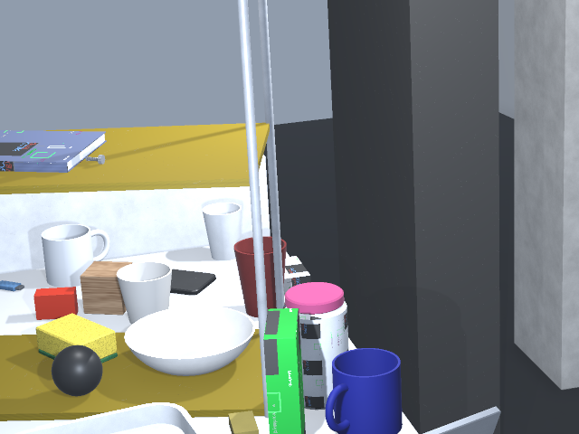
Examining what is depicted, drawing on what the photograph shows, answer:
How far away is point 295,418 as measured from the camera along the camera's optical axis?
5.236 ft

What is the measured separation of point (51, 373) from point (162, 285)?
22.8 centimetres

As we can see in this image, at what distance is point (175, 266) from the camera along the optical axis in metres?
2.293

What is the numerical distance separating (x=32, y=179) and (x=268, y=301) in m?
0.482

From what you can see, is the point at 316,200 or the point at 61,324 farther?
the point at 316,200

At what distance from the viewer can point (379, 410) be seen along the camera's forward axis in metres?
1.680

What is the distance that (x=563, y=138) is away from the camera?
3.635 meters

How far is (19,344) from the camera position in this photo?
199.9cm

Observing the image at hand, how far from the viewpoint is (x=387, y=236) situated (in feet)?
10.279

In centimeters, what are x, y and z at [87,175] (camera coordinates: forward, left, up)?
(171.3, 24.9, 5.1)

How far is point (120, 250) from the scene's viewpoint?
8.010 ft

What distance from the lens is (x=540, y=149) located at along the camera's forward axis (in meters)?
3.790

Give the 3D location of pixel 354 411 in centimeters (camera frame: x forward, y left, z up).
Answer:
(168.3, -7.8, -23.6)

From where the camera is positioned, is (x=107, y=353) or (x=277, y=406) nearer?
(x=277, y=406)

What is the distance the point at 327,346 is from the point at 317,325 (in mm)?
32

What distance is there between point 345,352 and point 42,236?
0.690 m
